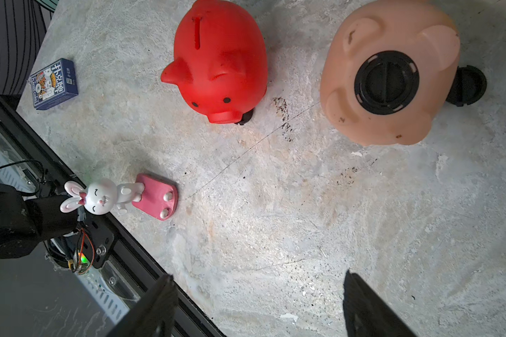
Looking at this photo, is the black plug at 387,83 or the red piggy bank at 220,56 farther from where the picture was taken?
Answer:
red piggy bank
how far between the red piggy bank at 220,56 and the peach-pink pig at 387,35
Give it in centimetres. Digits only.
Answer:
13.8
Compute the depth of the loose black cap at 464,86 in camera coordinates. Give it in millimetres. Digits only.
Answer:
237
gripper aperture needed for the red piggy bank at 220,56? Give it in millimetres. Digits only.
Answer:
110
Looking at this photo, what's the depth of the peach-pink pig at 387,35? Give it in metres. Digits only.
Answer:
0.173
